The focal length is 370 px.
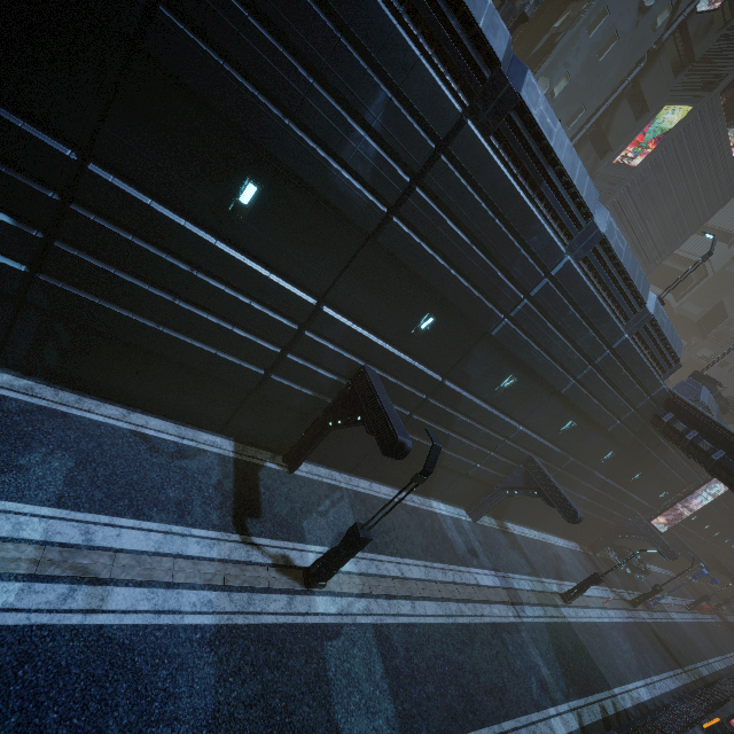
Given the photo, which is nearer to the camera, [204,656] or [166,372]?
[204,656]

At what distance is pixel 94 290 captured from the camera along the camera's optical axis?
879 cm

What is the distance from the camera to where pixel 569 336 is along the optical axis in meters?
14.7

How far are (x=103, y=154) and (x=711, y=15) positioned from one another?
3517 centimetres

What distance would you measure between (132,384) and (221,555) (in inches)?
216

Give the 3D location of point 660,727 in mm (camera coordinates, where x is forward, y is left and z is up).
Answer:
(16203, -12937, -15925)

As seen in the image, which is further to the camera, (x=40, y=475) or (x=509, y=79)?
(x=509, y=79)

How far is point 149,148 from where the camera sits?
771 centimetres

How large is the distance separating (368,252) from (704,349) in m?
71.1

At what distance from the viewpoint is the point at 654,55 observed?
23.0 metres

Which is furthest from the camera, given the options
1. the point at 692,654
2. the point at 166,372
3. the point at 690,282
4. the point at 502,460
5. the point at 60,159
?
the point at 690,282

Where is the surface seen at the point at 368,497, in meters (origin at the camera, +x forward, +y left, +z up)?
(15.72, -0.07, -5.58)

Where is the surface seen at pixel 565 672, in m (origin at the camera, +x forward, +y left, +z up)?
(15.56, -8.44, -12.96)

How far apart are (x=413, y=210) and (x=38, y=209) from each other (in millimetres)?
8425

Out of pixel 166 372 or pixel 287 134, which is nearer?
pixel 287 134

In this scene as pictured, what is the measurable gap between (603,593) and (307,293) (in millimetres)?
29349

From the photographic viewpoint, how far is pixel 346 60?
7629mm

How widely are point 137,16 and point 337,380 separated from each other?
9.52 m

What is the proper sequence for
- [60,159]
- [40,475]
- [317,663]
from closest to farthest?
[60,159] < [40,475] < [317,663]

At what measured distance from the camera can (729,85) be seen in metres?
33.8

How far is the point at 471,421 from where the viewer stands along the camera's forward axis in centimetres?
1623

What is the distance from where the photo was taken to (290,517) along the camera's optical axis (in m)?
12.0

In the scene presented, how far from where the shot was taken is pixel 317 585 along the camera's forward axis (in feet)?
34.3
